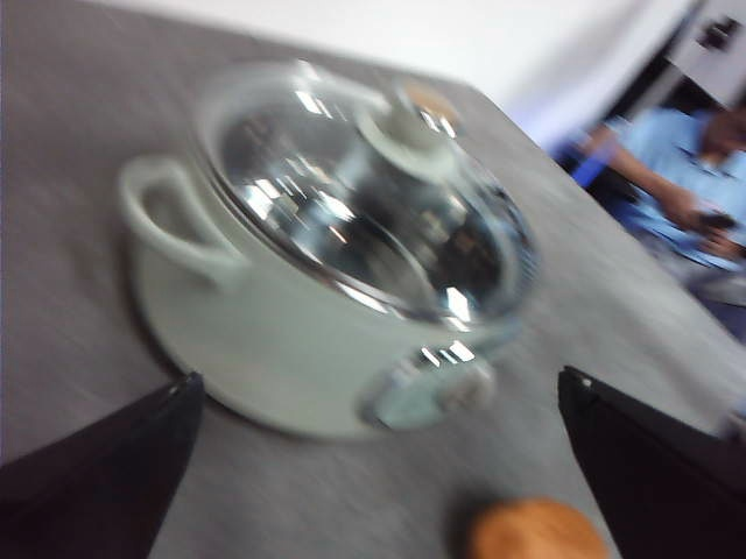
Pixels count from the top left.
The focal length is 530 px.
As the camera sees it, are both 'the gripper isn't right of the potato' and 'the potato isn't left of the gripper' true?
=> Yes
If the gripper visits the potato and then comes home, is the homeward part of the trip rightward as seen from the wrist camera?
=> No
